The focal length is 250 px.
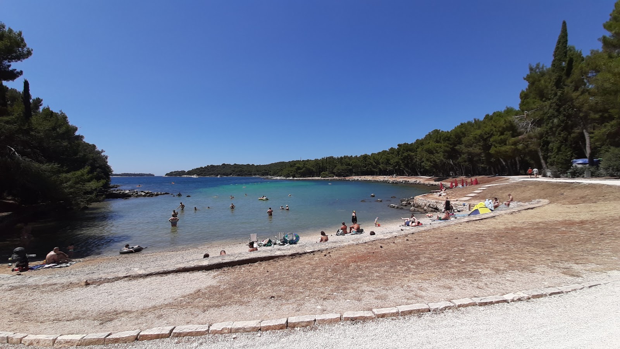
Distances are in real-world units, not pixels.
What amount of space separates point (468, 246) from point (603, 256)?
9.26ft

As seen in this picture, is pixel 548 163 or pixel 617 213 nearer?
pixel 617 213

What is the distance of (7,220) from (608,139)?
5010 cm

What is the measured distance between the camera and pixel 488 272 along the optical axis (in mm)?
5641

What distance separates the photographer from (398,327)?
3.73 m

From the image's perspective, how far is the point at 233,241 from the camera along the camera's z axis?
55.5 feet

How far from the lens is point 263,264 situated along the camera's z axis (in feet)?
25.9

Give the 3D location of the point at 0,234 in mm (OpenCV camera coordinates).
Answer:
(-22005, 4280, 17688)

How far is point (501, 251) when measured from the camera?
7074 millimetres

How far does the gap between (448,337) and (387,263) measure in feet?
11.9

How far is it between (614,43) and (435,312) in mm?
28127

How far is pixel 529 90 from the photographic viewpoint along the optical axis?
33.2 meters

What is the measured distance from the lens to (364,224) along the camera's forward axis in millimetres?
21531

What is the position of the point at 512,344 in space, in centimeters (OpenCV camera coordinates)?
(257, 215, 315)

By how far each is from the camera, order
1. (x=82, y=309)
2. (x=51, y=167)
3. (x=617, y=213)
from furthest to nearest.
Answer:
(x=51, y=167) > (x=617, y=213) > (x=82, y=309)

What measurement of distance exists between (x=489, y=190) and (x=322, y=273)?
26255mm

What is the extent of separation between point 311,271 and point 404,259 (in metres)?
2.77

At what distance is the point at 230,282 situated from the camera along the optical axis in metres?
6.47

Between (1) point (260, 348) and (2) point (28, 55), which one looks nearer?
(1) point (260, 348)

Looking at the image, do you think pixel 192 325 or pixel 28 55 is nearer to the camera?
pixel 192 325

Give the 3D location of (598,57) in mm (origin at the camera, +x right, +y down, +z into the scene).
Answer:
(23510, -9508, 20266)

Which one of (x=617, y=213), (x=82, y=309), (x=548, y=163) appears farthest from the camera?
(x=548, y=163)

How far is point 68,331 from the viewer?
14.2 ft
